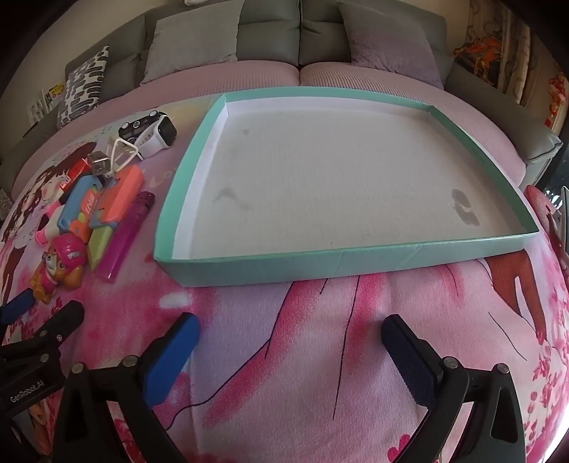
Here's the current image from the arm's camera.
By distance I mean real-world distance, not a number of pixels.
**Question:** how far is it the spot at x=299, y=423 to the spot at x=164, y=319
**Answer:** The distance is about 88 millimetres.

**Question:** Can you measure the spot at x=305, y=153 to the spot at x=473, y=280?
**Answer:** Straight line: 166 millimetres.

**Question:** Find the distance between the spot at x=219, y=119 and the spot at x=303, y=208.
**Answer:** About 157 millimetres apart.

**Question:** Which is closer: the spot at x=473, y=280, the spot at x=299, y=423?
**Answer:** It's the spot at x=299, y=423.

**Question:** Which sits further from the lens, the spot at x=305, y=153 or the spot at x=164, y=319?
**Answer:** The spot at x=305, y=153 is deeper.

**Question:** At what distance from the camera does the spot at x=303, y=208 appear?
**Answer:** The spot at x=303, y=208 sits about 141 millimetres away.

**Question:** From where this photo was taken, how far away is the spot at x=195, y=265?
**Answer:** Around 92 millimetres.

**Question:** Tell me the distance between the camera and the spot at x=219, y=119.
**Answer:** Close to 202 millimetres.

